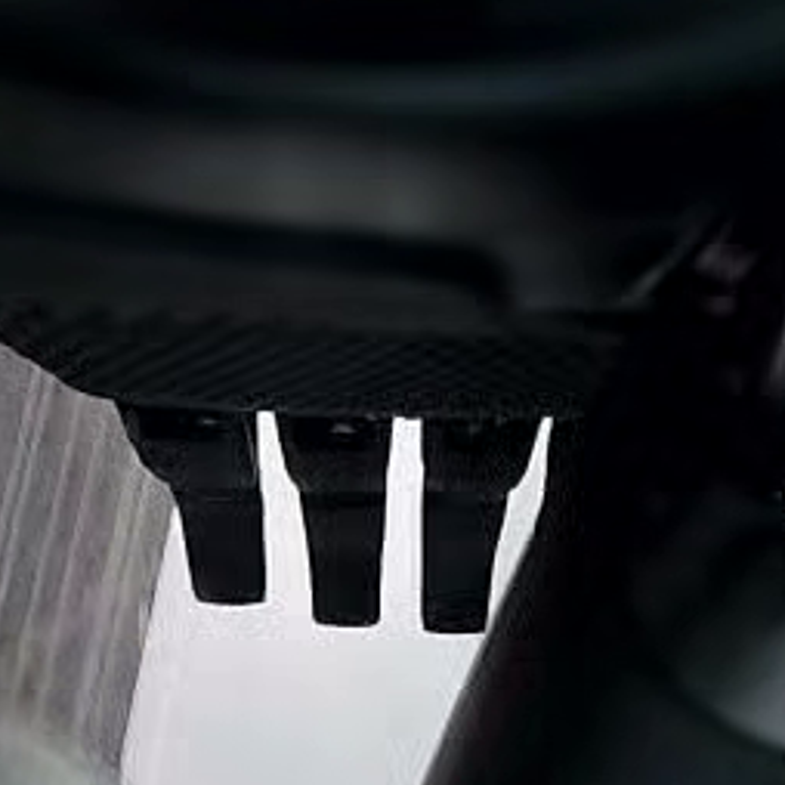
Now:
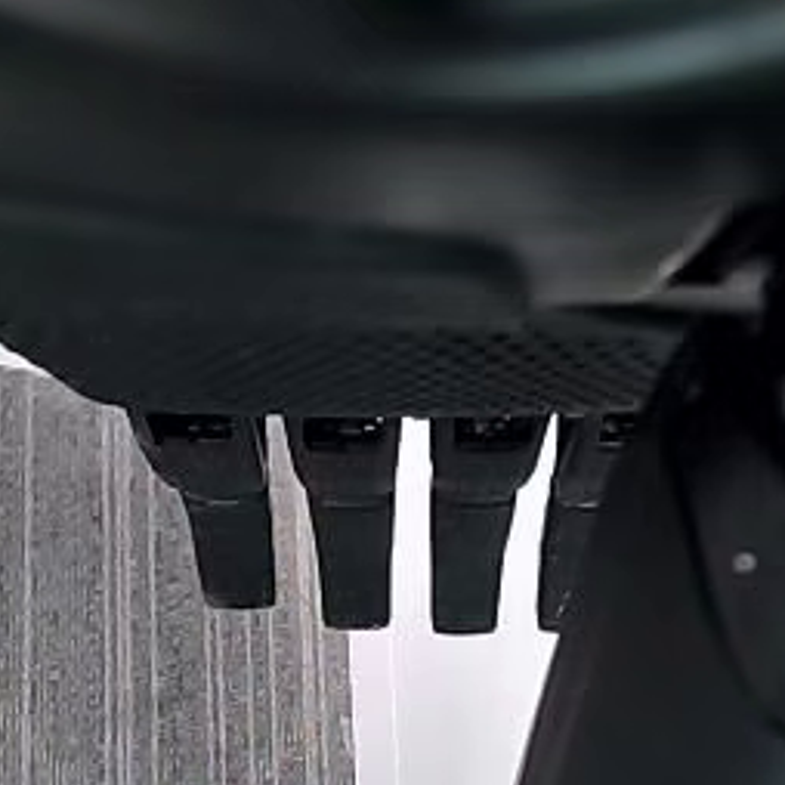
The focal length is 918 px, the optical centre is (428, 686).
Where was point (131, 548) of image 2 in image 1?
out of view
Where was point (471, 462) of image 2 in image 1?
on the gripper
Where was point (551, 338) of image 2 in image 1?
on the gripper
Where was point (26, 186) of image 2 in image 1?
on the gripper
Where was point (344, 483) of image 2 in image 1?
on the gripper
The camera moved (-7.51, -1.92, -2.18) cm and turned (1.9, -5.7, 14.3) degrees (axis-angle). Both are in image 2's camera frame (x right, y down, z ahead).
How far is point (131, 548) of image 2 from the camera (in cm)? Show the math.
Match in image 1: out of view, so can't triangulate
Depth by eye ≈ 62.7 cm
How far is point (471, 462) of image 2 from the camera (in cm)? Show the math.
Match in image 1: it moves with the camera, so can't triangulate
Depth by eye ≈ 11.8 cm
